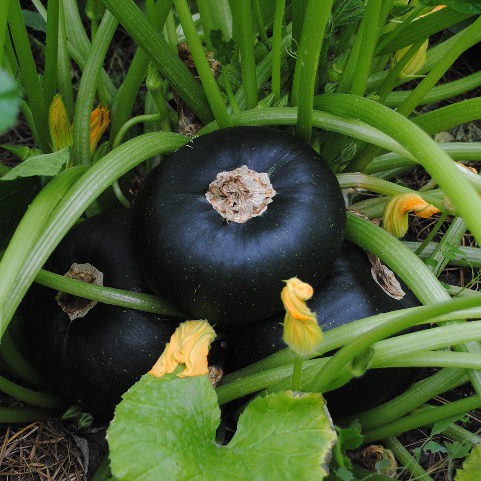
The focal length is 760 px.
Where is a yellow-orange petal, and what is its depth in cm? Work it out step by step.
Pixel: (186, 350)
Endpoints: (158, 377), (210, 325)
Span in the image = √((210 − 158)² + (377 − 325)²) = 74 px
Actual span ≈ 6.9 cm
Distance = focal length × actual span / span in the image = 760 × 6.9 / 74 = 70.9 cm
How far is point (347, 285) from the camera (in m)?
0.793
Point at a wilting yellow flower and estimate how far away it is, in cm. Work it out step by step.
Pixel: (300, 318)
Endpoints: (293, 277), (305, 355)
Span in the image = √((305 − 293)² + (355 − 277)²) = 79 px
Actual span ≈ 6.1 cm
Distance = focal length × actual span / span in the image = 760 × 6.1 / 79 = 58.7 cm
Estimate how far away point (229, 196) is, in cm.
74.8
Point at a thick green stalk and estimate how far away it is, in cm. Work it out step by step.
Pixel: (91, 91)
Endpoints: (75, 163), (106, 11)
Span in the image = √((106 − 75)² + (163 − 11)²) = 155 px
Actual span ≈ 17.8 cm
Distance = focal length × actual span / span in the image = 760 × 17.8 / 155 = 87.3 cm
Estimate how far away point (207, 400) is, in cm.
67.2
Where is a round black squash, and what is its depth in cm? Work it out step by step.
Pixel: (233, 237)
Endpoints: (142, 267), (334, 177)
Span in the image = √((334 − 142)² + (267 − 177)²) = 212 px
Actual span ≈ 20.8 cm
Distance = focal length × actual span / span in the image = 760 × 20.8 / 212 = 74.6 cm
